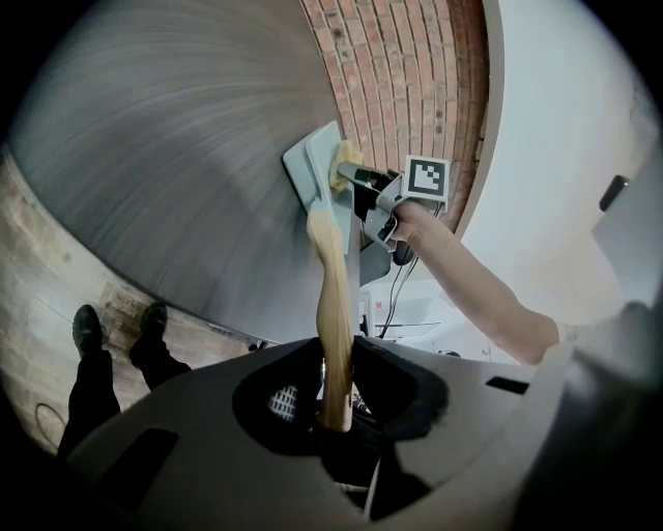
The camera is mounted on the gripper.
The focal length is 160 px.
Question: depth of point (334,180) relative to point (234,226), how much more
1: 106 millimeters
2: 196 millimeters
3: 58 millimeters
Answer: 2

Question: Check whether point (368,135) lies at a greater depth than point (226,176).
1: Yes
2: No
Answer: 1

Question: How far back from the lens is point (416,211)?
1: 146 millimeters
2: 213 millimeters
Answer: 2

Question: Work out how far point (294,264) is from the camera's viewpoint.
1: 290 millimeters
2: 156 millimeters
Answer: 2

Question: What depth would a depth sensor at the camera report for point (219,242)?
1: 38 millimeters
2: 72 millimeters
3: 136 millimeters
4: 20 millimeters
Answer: 2

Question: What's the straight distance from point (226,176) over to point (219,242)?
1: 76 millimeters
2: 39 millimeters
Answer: 2

